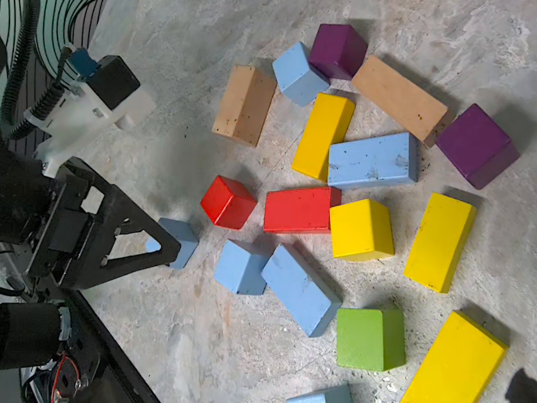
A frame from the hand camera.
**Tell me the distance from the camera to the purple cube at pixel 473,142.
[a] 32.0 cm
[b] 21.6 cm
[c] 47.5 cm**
[b]

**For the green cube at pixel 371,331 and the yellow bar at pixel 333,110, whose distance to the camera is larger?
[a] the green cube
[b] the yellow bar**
[b]

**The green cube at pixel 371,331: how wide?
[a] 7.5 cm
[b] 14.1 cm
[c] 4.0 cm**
[c]

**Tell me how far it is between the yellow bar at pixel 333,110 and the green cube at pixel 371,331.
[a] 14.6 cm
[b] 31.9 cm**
[a]

